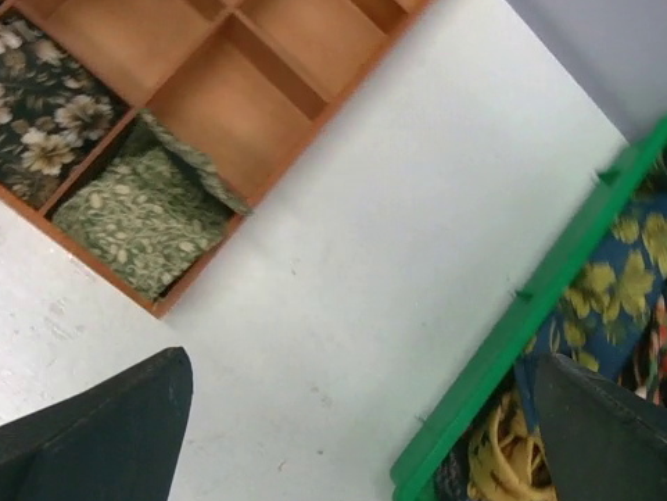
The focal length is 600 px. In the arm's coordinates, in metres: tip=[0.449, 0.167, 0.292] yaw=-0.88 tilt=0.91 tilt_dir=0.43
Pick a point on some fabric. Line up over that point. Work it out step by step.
Fabric: pixel (4, 97)
Where the gripper would land: (242, 310)
Offset right in the image ≈ -0.129 m
Offset up in the image ≈ 0.116 m
Image right, in the arm's axes = (cos(yaw), sin(yaw)) = (cos(-0.88), sin(-0.88)) = (0.637, -0.771)
Image up, in the arm's axes = (-sin(yaw), cos(yaw)) = (0.771, 0.637)
Move = offset right · image right + offset up · image up = -0.129 · (0.637, -0.771) + 0.116 · (0.771, 0.637) = (0.007, 0.173) m
New position = tip + move = (0.449, 0.167) + (0.007, 0.173) = (0.456, 0.340) m
Distance to move = √(0.007² + 0.173²) = 0.173 m
Already lined up (within 0.02 m)? 0.173 ≥ 0.02, so no
